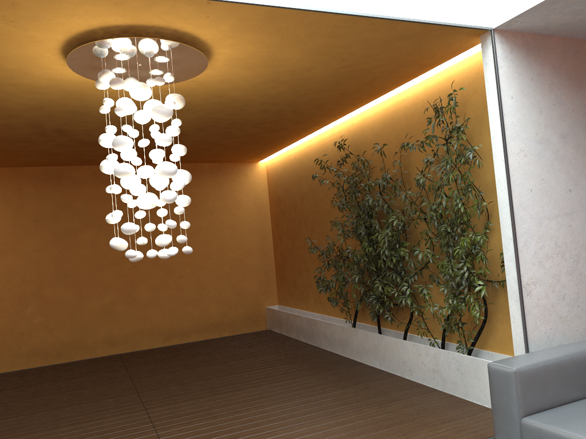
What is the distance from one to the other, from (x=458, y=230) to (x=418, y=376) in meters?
1.52

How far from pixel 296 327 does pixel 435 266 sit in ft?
10.7

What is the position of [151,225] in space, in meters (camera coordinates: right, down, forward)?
(-1.00, 0.04, 3.59)

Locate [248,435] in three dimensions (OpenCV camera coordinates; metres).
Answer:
(-0.36, 1.72, 4.04)

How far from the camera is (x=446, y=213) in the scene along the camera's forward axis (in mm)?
4869

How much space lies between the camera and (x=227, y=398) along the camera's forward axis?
200 inches

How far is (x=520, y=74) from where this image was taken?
13.0 ft

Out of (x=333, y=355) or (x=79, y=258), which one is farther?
(x=79, y=258)

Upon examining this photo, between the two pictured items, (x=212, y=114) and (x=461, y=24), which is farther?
(x=212, y=114)

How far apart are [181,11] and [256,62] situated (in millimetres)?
1072

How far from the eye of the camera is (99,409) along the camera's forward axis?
16.7 ft

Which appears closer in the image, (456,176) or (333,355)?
(456,176)

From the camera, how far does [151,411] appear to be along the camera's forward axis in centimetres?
487

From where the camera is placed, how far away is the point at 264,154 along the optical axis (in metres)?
8.46

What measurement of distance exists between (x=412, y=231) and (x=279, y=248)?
383cm

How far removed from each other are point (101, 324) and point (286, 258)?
10.3 feet

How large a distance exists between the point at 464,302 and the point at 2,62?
4134 millimetres

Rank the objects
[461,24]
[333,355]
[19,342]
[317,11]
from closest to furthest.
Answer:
1. [317,11]
2. [461,24]
3. [333,355]
4. [19,342]

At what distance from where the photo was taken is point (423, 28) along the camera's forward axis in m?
3.74

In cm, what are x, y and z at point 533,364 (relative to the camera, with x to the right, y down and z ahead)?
(144, 87, 304)

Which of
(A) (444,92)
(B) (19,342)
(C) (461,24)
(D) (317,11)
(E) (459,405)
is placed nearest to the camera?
(D) (317,11)

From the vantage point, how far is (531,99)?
13.1 feet

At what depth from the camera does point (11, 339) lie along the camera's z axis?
743 centimetres
